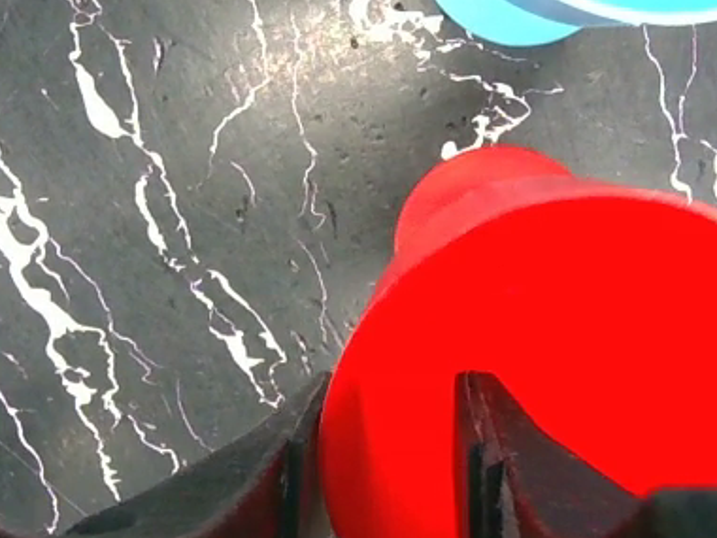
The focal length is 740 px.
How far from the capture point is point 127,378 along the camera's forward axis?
0.295 meters

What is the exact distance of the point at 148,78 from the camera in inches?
10.50

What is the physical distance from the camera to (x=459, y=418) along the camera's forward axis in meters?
0.128

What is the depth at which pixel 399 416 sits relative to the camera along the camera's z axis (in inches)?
5.58

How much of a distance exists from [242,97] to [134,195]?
53 mm

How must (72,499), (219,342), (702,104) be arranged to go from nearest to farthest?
(702,104)
(219,342)
(72,499)

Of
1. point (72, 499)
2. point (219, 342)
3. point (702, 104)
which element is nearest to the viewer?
point (702, 104)

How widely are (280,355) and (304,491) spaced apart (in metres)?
0.185

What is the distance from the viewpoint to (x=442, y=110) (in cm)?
26.1

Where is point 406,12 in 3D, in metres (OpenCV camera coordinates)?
(0.017, -0.087, 0.254)

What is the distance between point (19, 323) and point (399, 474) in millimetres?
205

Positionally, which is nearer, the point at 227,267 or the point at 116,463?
the point at 227,267

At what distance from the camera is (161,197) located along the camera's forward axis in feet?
0.907

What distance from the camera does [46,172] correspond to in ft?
0.910

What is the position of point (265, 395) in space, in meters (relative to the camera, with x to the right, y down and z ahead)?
(-0.036, 0.049, 0.292)

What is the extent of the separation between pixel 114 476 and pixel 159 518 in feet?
0.823

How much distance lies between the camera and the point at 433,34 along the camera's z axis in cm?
25.5

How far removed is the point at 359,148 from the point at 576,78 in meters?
0.080

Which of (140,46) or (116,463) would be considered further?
(116,463)

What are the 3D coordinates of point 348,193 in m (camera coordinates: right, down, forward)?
(-0.003, -0.027, 0.271)

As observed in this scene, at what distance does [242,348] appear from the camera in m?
0.288

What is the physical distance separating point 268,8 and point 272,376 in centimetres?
13.3

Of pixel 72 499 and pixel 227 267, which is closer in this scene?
pixel 227 267
